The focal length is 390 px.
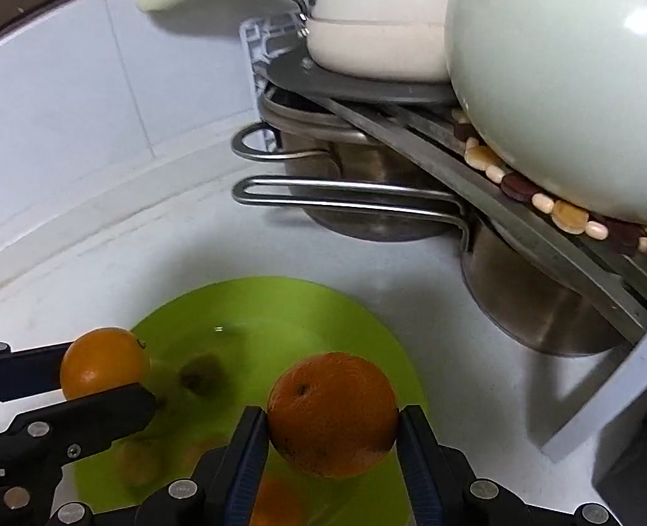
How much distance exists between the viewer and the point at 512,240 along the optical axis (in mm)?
198

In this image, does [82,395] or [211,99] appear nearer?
[82,395]

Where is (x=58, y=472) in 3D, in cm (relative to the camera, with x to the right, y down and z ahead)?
(-7.5, 5.5, 7.8)

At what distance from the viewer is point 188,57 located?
1.119 feet

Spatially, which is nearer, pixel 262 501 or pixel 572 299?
pixel 262 501

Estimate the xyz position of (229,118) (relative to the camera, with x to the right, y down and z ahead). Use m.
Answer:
(-0.104, -0.163, 0.407)

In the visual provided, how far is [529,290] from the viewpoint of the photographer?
8.33 inches

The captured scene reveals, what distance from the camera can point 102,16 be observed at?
0.882 feet

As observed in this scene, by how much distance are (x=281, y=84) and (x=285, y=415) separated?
24.6cm

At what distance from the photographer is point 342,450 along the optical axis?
0.100 m

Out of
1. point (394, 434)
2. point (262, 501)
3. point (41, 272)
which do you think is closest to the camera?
point (394, 434)

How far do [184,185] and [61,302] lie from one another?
0.184 meters

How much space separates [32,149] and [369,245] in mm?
356

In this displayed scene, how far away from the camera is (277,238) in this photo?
13.48 inches

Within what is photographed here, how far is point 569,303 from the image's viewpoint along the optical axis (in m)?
0.196

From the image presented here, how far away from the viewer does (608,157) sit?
0.103m

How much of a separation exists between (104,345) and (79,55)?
0.320 metres

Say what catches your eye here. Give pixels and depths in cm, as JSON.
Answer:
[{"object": "pot rack", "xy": [567, 255], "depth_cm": 12.8}, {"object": "pale pot", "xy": [598, 78], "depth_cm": 9.0}]
